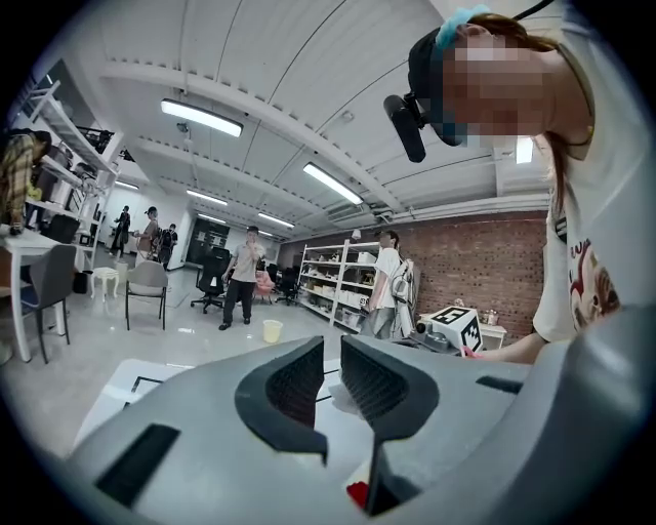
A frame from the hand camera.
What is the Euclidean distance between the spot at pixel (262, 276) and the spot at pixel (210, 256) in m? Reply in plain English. About 2.13 meters apart.
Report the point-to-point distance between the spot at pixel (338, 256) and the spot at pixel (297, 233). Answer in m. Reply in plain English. Straight line: 2.52 meters.
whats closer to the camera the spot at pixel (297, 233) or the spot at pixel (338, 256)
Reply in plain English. The spot at pixel (338, 256) is in front.
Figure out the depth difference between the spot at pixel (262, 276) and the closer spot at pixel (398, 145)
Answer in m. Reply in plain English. 2.59 meters more distance.
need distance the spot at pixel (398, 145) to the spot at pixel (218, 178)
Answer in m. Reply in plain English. I get 4.19 meters.
